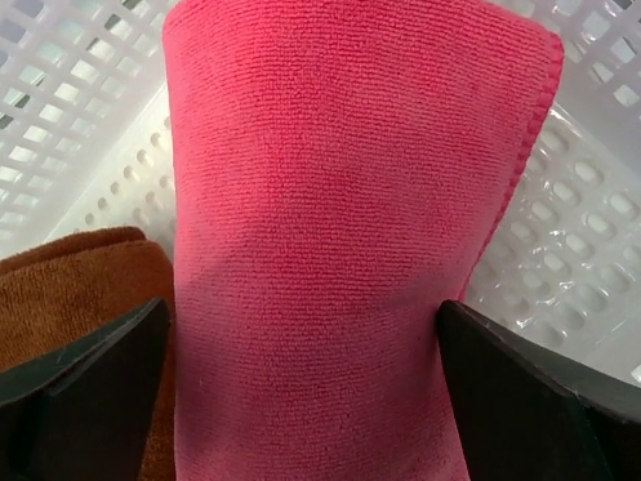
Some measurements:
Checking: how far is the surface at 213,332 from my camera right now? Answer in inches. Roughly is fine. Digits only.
5
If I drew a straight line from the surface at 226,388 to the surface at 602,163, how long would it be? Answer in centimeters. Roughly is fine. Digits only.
14
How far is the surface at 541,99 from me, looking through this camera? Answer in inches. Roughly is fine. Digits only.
5
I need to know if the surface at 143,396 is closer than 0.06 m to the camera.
No
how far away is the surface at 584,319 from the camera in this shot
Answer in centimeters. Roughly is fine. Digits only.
18
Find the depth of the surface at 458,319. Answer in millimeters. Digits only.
131
